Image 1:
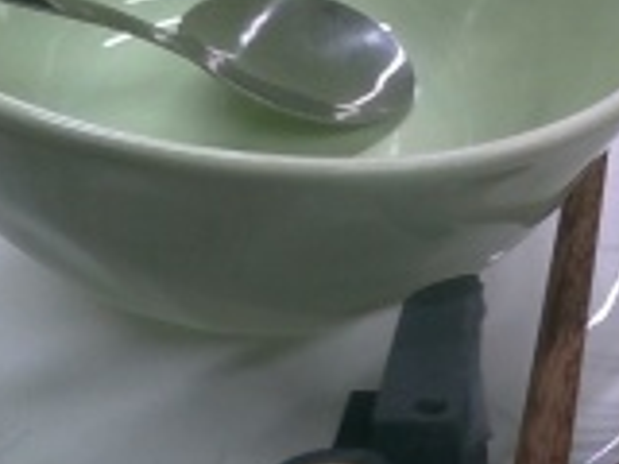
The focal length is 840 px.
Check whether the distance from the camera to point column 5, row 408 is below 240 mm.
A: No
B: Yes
B
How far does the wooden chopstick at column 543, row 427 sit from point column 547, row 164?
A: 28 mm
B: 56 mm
A
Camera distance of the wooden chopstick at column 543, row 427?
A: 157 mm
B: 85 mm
B
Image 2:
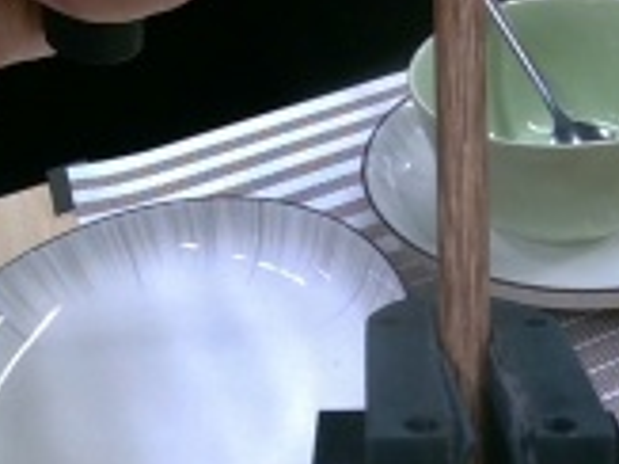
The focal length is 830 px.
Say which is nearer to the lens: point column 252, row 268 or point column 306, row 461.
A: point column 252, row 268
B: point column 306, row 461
B
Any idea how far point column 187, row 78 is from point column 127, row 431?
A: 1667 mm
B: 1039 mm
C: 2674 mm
B
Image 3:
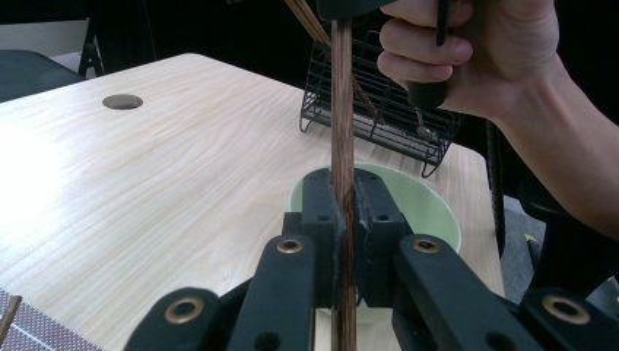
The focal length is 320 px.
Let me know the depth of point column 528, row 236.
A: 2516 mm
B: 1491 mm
B
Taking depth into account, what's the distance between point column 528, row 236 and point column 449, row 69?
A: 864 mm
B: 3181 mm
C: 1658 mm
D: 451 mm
C
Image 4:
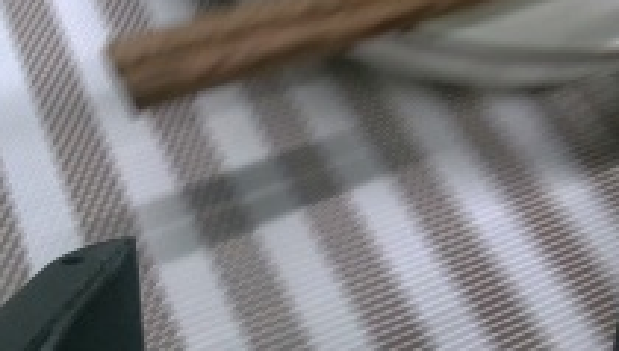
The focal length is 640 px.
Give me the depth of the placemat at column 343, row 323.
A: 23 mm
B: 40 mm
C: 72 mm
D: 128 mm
D
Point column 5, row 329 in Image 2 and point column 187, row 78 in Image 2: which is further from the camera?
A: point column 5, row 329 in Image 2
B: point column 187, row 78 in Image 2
B
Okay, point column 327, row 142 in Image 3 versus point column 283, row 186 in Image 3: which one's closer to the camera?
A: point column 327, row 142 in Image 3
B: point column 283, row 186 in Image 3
B
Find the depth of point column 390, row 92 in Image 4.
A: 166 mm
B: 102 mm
A
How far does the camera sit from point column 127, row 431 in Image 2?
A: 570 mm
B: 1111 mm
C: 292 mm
C
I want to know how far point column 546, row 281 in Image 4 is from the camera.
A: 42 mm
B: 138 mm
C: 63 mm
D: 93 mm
B
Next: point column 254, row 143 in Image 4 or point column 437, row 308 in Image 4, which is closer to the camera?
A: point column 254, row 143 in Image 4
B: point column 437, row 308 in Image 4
B
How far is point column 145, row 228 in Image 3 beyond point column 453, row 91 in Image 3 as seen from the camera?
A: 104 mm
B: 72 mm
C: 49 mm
B
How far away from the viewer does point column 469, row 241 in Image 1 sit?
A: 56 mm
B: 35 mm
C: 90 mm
C
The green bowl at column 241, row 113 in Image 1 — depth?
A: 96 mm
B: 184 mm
B
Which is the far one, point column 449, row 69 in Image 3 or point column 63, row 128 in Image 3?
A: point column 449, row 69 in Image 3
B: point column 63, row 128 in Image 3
B
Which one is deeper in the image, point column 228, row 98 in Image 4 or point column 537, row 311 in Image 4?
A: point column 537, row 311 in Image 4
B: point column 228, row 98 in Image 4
B
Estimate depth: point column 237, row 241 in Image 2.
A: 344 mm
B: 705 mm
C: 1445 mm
A
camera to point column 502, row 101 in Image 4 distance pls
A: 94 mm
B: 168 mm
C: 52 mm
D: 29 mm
B
